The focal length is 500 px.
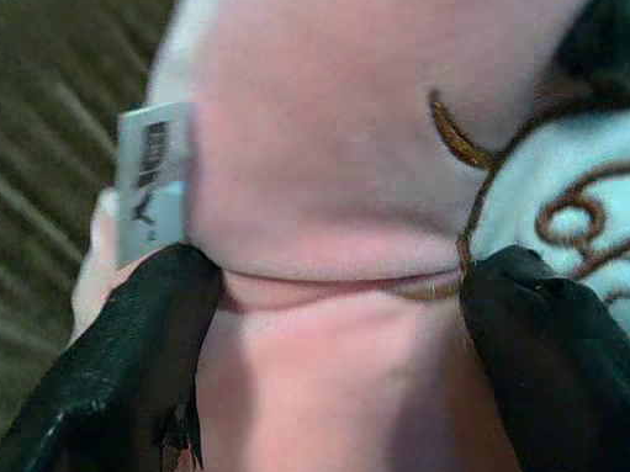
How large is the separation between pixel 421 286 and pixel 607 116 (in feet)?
0.149

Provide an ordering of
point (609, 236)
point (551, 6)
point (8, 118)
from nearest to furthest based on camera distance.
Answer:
point (551, 6)
point (609, 236)
point (8, 118)

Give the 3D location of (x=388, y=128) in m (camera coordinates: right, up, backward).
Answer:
(0.012, 0.018, -0.083)

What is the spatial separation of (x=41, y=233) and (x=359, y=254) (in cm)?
45.9

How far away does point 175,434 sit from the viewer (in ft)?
0.263

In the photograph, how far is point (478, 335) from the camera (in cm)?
9.7

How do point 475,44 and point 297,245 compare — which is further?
point 297,245

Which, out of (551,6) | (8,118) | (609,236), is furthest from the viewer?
(8,118)

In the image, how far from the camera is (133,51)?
0.496 meters

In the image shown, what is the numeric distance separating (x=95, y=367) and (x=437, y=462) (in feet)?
0.211

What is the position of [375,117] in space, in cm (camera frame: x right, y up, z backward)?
(1.0, 1.9, -8.1)

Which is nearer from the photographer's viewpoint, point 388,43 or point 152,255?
point 388,43

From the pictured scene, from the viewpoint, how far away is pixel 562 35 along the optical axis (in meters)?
0.076

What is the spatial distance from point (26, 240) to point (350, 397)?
1.509ft

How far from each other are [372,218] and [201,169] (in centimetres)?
3.4

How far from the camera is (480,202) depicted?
0.099 m

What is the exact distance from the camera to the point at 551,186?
3.75 inches

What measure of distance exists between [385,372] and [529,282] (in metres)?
0.034

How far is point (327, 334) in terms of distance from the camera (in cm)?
10.2

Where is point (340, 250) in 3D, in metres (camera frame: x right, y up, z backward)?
(0.005, -0.003, -0.100)

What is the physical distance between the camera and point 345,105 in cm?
8.0

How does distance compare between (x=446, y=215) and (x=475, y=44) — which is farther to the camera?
(x=446, y=215)

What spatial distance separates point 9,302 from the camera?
1.496ft
